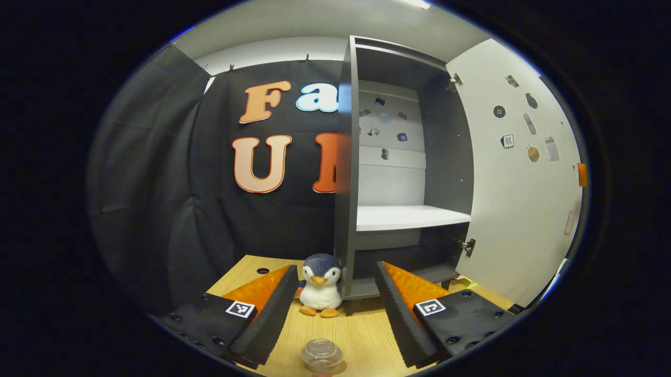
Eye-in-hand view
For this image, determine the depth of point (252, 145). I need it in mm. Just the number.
726
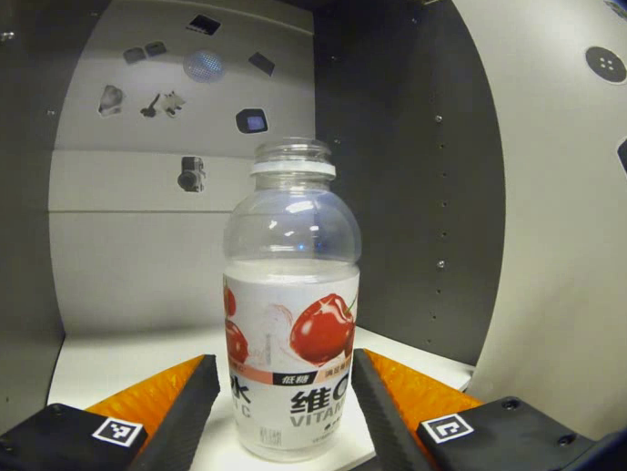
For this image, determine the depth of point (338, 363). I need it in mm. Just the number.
121
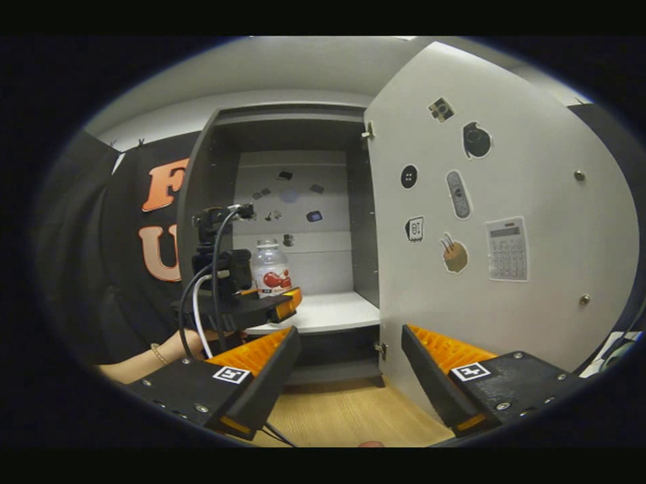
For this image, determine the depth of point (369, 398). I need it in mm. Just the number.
427
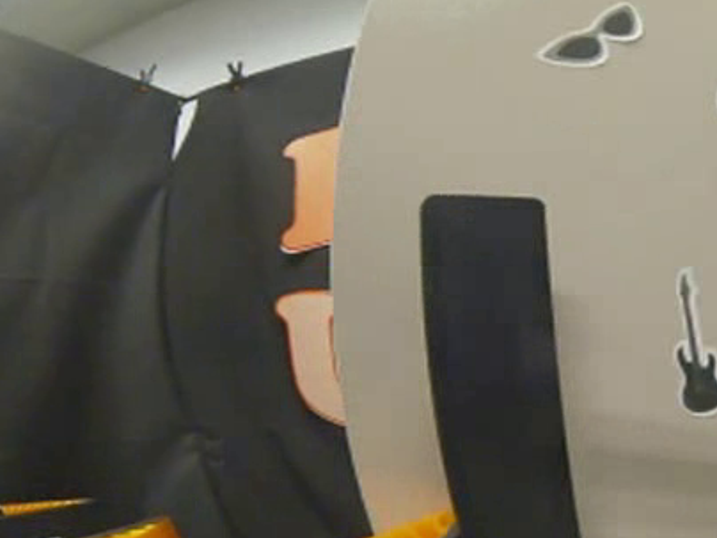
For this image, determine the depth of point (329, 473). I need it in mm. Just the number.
938
